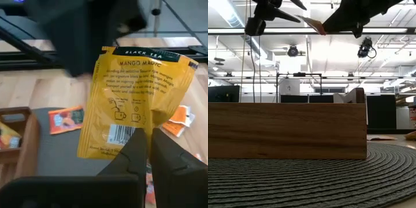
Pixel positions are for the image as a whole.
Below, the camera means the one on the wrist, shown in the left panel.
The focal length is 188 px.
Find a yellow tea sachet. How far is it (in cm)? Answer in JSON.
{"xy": [138, 104], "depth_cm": 11.0}
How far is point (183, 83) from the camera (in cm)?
10.8
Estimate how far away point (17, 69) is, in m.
0.532
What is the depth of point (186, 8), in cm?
357.6
